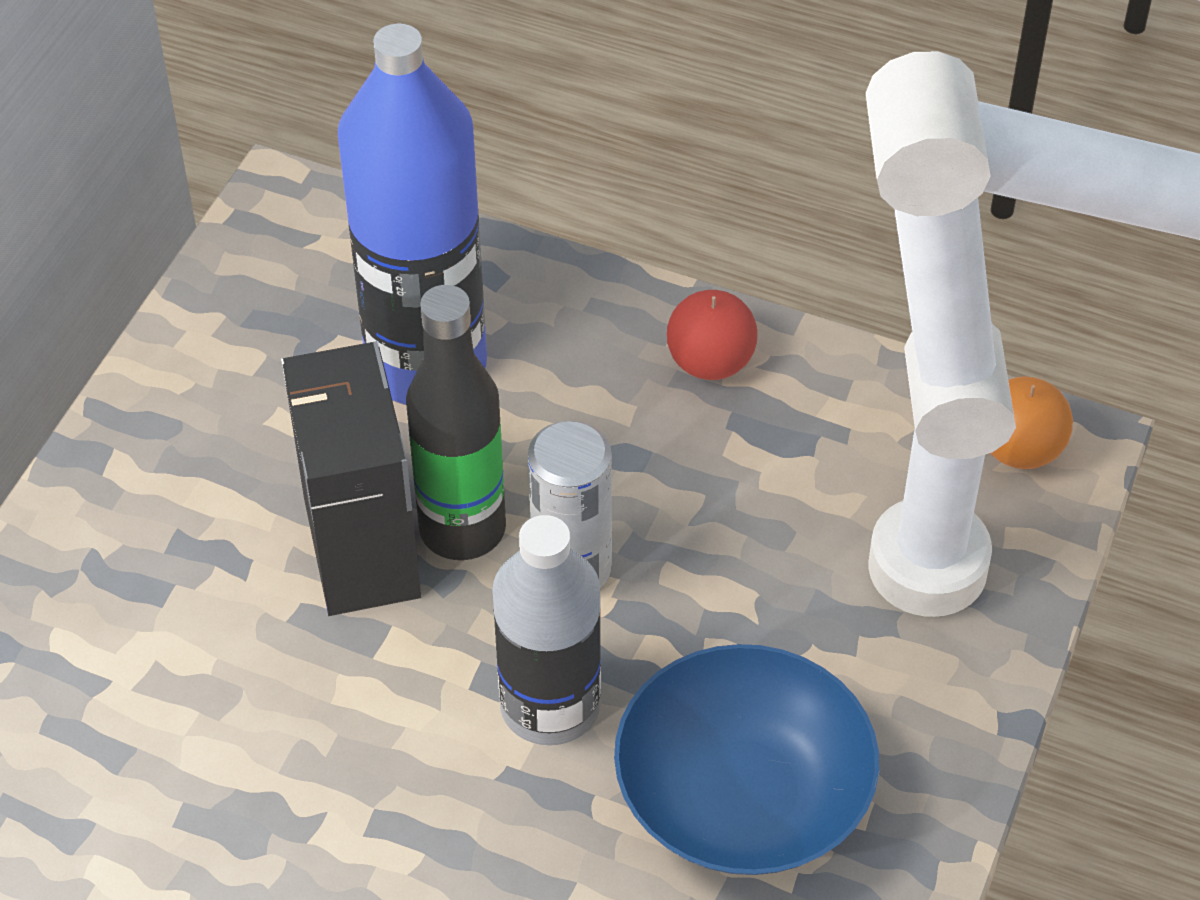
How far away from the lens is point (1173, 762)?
8.360ft

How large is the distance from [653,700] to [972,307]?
335 mm

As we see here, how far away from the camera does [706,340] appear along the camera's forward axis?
5.751ft

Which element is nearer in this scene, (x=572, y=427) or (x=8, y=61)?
(x=572, y=427)

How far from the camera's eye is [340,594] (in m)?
1.656

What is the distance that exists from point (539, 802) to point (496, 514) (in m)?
0.207

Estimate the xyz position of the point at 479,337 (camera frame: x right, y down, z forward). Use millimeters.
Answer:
(-85, -79, 1765)

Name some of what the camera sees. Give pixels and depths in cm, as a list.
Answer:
- bottle (548, 636): 151.1 cm

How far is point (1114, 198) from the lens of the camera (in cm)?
138.2

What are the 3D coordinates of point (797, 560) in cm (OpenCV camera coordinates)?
(13.4, 7.5, 170.0)

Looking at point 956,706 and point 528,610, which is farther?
point 956,706

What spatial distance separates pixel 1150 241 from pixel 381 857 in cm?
170.7

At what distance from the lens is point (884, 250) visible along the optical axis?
2.979 meters

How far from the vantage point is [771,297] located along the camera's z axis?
9.627ft

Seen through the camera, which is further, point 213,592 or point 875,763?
point 213,592

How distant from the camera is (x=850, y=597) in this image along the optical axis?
5.515ft

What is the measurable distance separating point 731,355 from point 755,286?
1197 millimetres

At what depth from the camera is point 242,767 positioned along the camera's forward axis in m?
1.602
